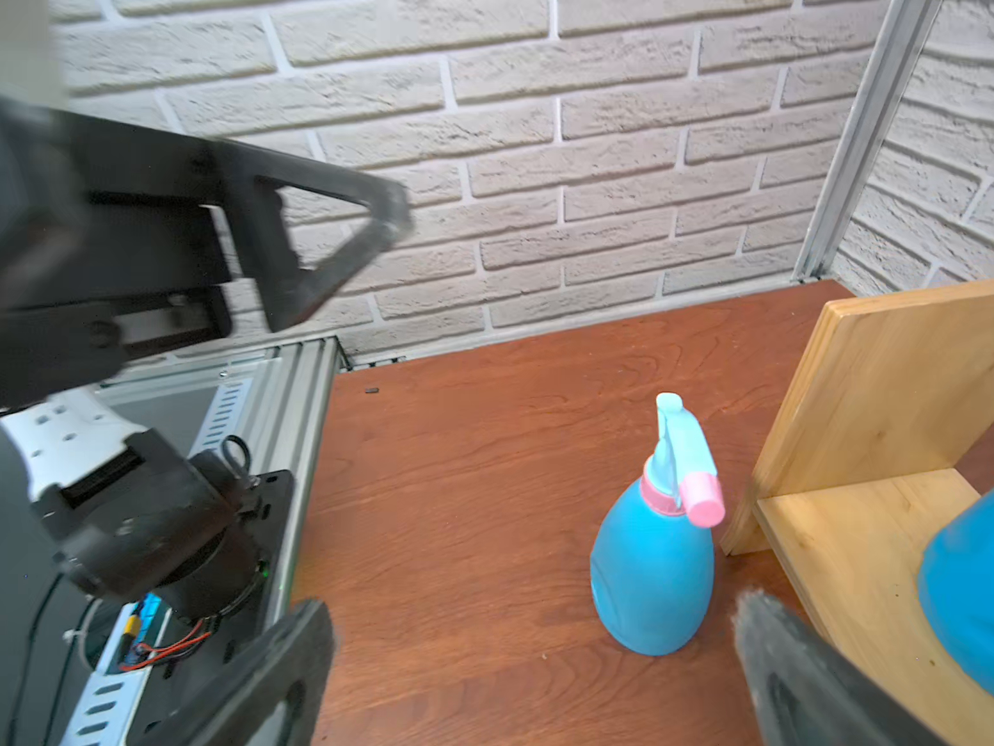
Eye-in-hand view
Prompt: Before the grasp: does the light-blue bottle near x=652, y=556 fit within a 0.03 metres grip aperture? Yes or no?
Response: no

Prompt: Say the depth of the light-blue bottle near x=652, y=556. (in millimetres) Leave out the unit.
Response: 249

